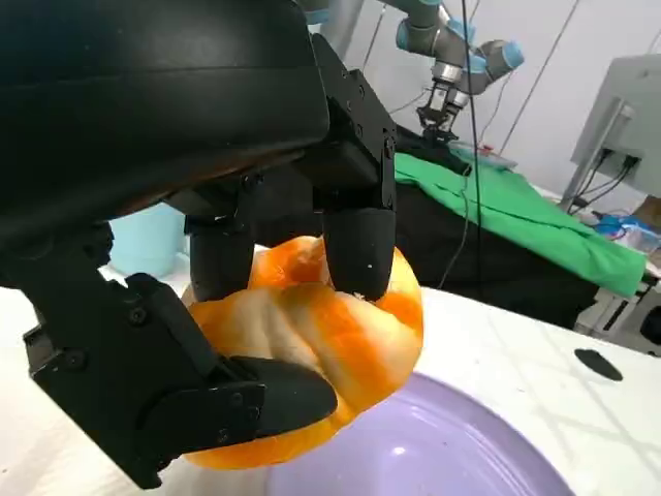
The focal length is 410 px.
the spot at pixel x=589, y=399 camera range (m): 0.43
the spot at pixel x=395, y=71 distance from viewpoint (m): 1.91
lens-to-plate at x=443, y=461 distance (m): 0.27
camera-nearest of the spot at pixel x=447, y=118 and the spot at pixel x=30, y=326: spot at pixel x=30, y=326
the spot at pixel x=493, y=169 range from camera (m): 1.33
